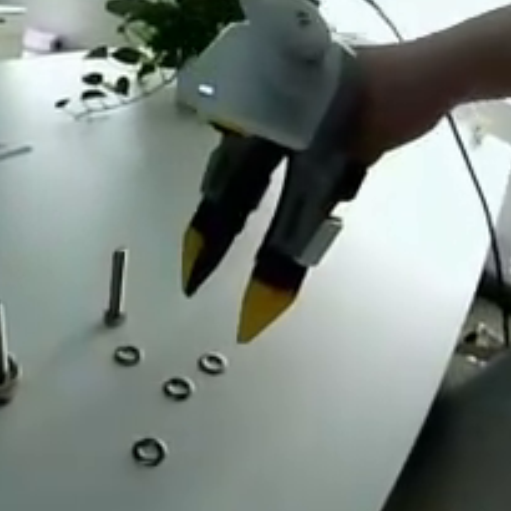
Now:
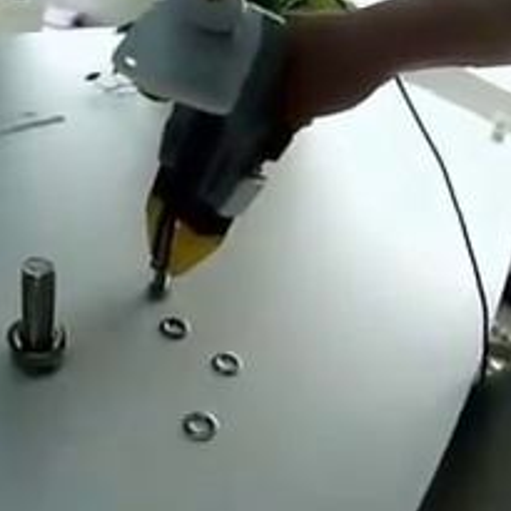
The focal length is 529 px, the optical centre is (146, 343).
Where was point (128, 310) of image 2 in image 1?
[83, 339]
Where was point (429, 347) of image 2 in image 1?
[392, 360]
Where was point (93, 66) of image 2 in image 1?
[65, 91]
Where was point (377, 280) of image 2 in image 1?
[339, 295]
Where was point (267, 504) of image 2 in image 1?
out of view
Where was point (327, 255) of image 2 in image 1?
hidden
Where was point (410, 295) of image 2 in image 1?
[373, 308]
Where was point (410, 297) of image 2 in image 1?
[373, 310]
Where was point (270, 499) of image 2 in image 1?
out of view
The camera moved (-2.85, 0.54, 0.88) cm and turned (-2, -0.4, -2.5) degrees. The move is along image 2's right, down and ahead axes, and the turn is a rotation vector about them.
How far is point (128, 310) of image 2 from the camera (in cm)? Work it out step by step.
Same point in image 1: (83, 339)
Lens distortion: small
With the camera's turn undone = (83, 339) rotated by (2, 0.4, 2.5) degrees = (87, 318)
Shift in x = 87 - 128 = -41 px
Pixels from centre = 87 - 146 = -59 px
Depth = (focal length × move right - pixels from centre × move ahead) / shift = (529 × (-2.85) - (-59) × 0.88) / (-41) = (-1507.65 - (-51.92)) / (-41) = -1455.73 / (-41) = 35.5 cm
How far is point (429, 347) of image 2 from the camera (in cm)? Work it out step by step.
Same point in image 1: (392, 360)
Lens distortion: too large to triangulate
Estimated depth ≈ 38.4 cm
